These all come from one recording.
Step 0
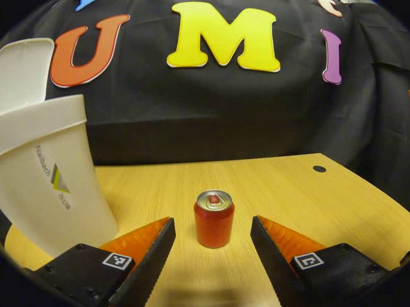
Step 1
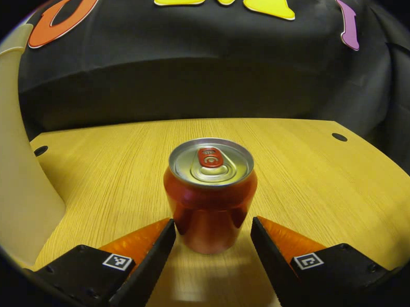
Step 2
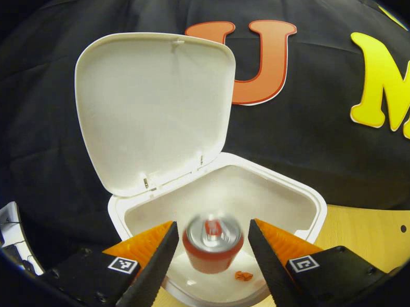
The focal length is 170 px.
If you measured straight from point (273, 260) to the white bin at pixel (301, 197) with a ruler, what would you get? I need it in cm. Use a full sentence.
Measured in 3D, the distance from point (273, 260) to the white bin at pixel (301, 197) is 14.6 cm.

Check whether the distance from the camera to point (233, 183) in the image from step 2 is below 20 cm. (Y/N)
N

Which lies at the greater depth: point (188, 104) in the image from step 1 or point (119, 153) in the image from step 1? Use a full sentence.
Of point (188, 104) in the image from step 1 and point (119, 153) in the image from step 1, the more distant from the viewpoint is point (188, 104) in the image from step 1.

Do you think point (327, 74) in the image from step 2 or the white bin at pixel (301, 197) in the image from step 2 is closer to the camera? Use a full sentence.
Of the white bin at pixel (301, 197) in the image from step 2 and point (327, 74) in the image from step 2, the one nearer the lens is the white bin at pixel (301, 197) in the image from step 2.

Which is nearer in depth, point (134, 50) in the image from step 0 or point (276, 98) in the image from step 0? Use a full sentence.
In the depth comparison of point (134, 50) in the image from step 0 and point (276, 98) in the image from step 0, the closer one is point (134, 50) in the image from step 0.

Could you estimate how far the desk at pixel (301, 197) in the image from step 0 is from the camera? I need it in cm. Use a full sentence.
From the lens, the desk at pixel (301, 197) in the image from step 0 is about 38.3 cm away.

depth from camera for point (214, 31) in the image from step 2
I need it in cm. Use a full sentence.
Point (214, 31) in the image from step 2 has a depth from the camera of 34.8 cm.

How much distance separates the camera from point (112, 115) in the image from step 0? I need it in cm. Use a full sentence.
The camera sees point (112, 115) in the image from step 0 at a depth of 45.4 cm.

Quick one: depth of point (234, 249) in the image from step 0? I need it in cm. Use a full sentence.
Along the camera's viewing axis, point (234, 249) in the image from step 0 is 24.7 cm out.

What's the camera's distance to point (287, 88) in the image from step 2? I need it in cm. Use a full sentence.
The picture puts point (287, 88) in the image from step 2 at a depth of 34.7 cm.

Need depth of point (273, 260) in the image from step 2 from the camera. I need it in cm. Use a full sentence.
The camera sees point (273, 260) in the image from step 2 at a depth of 7.2 cm.

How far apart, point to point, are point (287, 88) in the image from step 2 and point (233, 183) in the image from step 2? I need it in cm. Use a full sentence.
Measured point to point, point (287, 88) in the image from step 2 and point (233, 183) in the image from step 2 are 29.5 cm apart.

